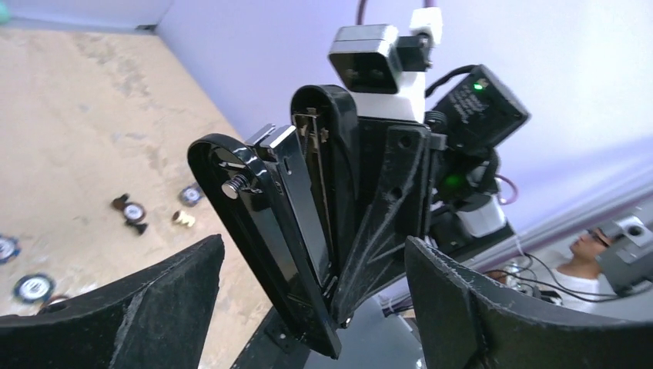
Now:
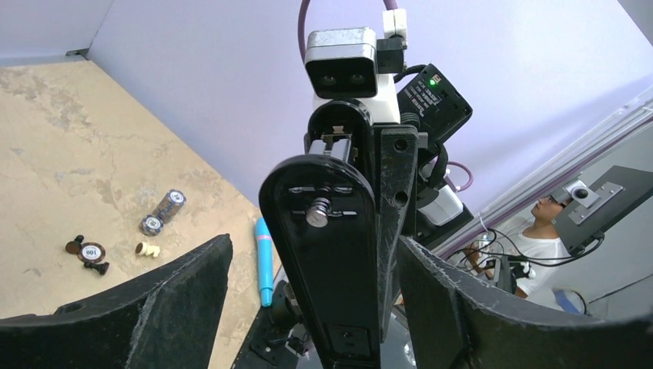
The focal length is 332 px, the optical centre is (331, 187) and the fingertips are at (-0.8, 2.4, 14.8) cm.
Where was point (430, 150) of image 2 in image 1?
[476, 154]
